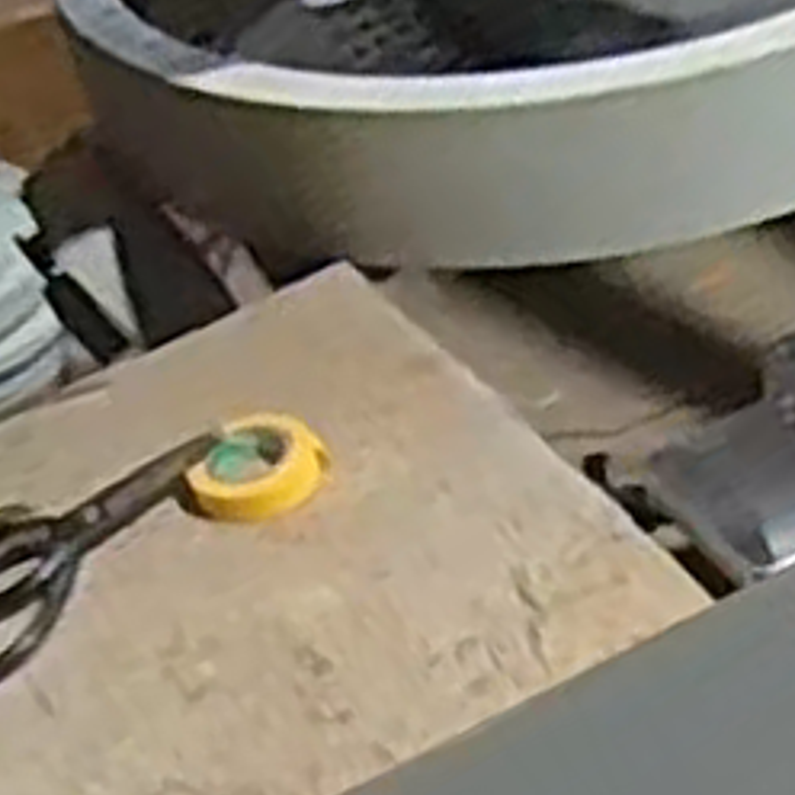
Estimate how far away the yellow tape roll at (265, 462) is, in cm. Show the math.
Opposite edges: (183, 477), (328, 477)
Real size ≈ 7.0 cm
Size in the image = 328 - 183 = 145 px
Focal length ≈ 2000 px
Distance = focal length * real size / size in the image = 2000 * 7.0 / 145 = 96.6 cm
